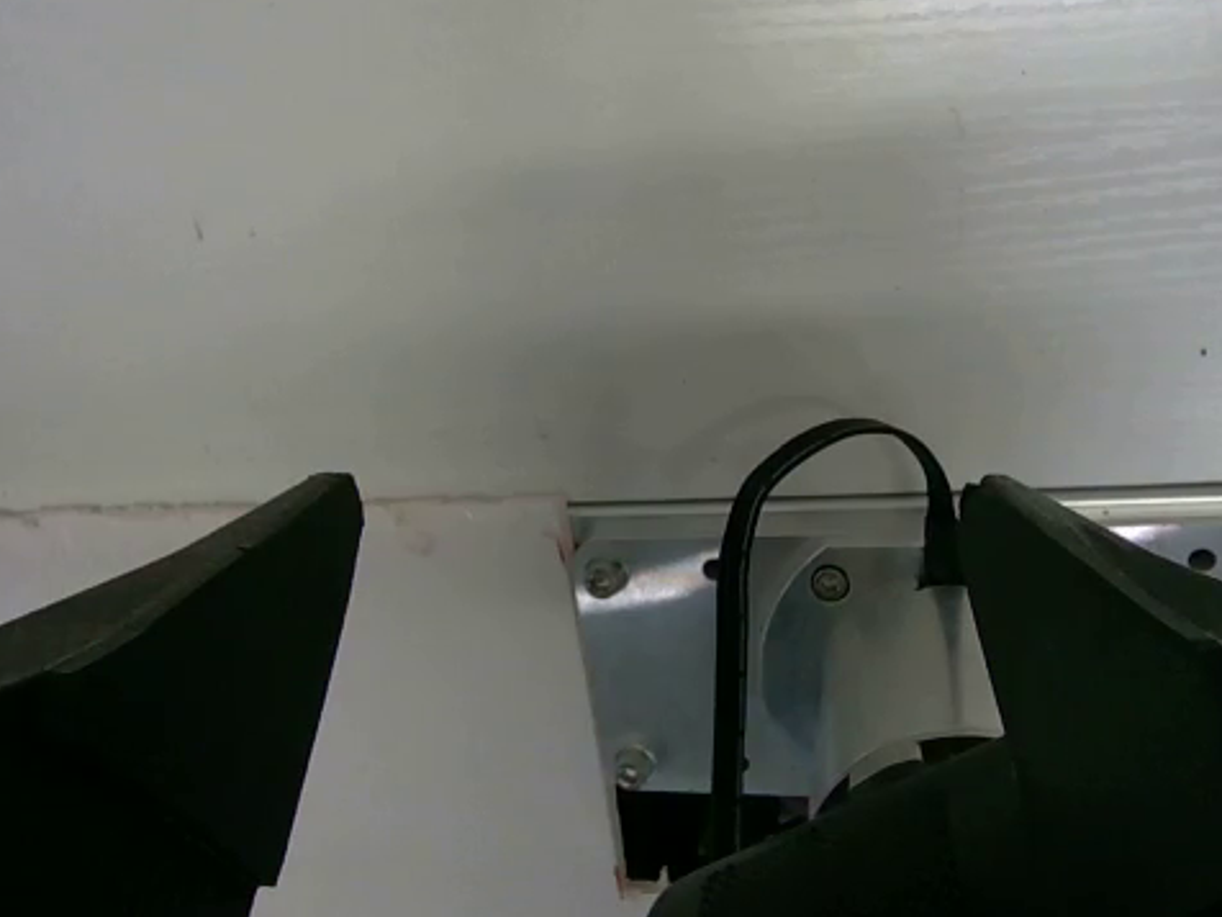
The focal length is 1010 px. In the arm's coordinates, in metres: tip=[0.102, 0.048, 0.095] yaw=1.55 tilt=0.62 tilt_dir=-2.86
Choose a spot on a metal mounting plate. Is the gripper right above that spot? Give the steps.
Metal mounting plate: pixel (643, 556)
Going straight down, the gripper lands at: (755, 314)
Offset right in the picture ≈ -0.028 m
Offset up in the picture ≈ -0.065 m
Picture right, in the arm's axes = (cos(yaw), sin(yaw)) = (cos(1.55), sin(1.55)) = (0.021, 1.000)
Picture up, in the arm's axes = (-sin(yaw), cos(yaw)) = (-1.000, 0.021)
Move = offset right × picture right + offset up × picture up = -0.028 × (0.021, 1.000) + (-0.065) × (-1.000, 0.021) = (0.064, -0.029) m
Goal = tip + move = (0.102, 0.048) + (0.064, -0.029) = (0.166, 0.019) m
Length of the move = √(0.064² + (-0.029)²) = 0.070 m
Lined up (within 0.02 m)? 0.070 ≥ 0.02, so no
